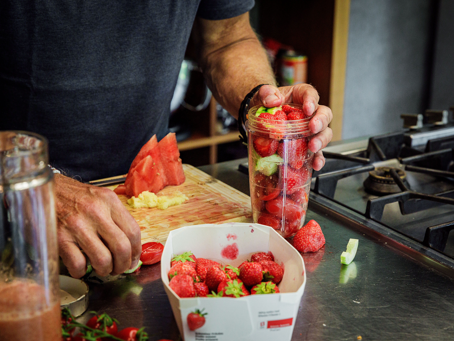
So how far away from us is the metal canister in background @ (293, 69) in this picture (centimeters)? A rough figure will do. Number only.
166

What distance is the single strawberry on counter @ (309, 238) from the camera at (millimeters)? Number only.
796

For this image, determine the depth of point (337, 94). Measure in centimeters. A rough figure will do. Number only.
173

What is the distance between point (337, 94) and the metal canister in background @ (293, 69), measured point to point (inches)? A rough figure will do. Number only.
6

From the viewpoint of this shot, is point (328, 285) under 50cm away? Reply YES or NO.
NO.

